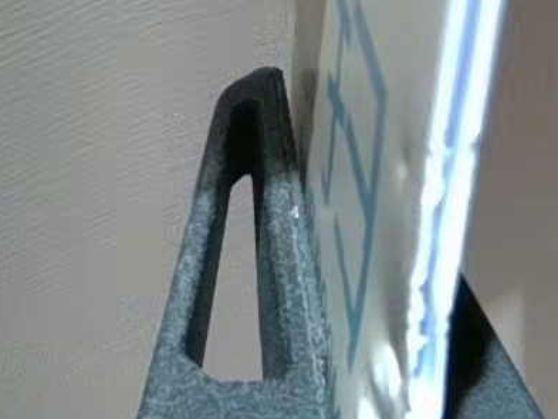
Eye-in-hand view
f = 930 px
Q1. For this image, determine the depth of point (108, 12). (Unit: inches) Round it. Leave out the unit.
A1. 6

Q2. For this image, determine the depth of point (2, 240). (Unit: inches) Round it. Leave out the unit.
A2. 7

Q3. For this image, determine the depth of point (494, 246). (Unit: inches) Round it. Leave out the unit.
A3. 11

